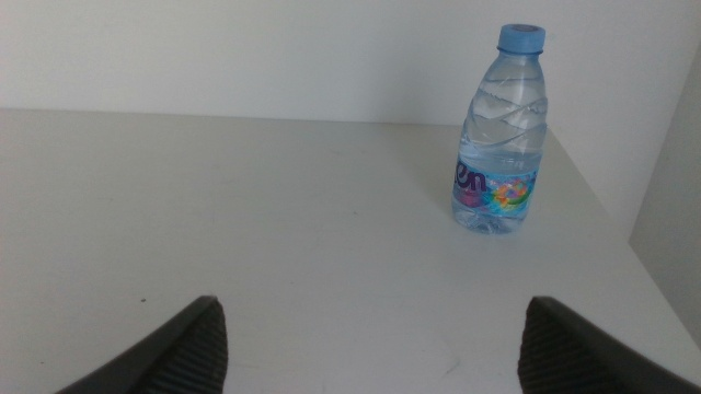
### Am I supposed to move up or down in my camera frame to point at the blue cap?
(a) down
(b) up
(b)

### Measured only along the gripper's pointing direction, how far away from the fingertips is the bottle?
(a) 48 cm
(b) 28 cm
(c) 84 cm
(b)

### Is the blue cap sitting left or right of the fingertips?
(a) right
(b) left
(a)

### Whether the bottle is to the gripper's right.
(a) Yes
(b) No
(a)

### how far in front of the tool tip is the blue cap, along the approach
(a) 52 cm
(b) 26 cm
(c) 18 cm
(d) 37 cm
(b)

